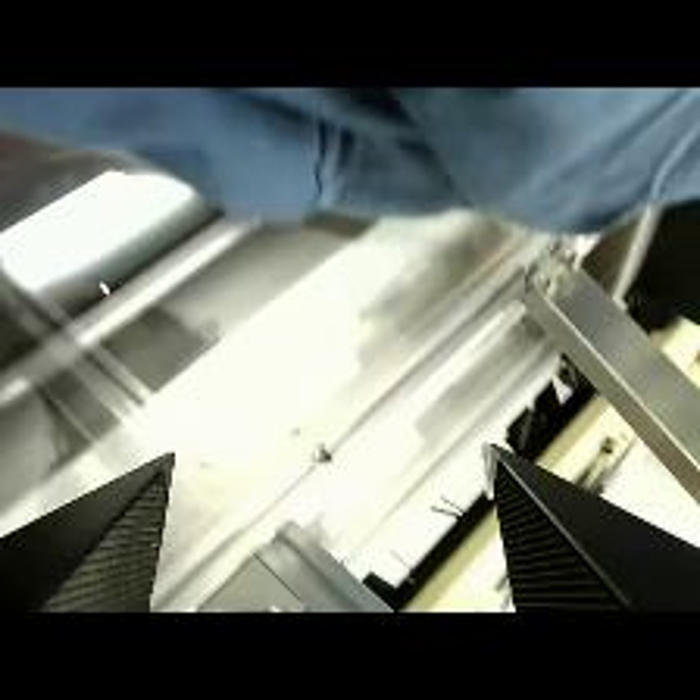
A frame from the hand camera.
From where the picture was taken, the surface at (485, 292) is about 352 mm away.
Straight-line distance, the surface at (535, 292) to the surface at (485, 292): 23 mm.
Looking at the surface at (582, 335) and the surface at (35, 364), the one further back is the surface at (582, 335).
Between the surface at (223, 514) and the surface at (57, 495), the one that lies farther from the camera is the surface at (223, 514).
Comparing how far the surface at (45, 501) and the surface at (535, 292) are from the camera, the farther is the surface at (535, 292).
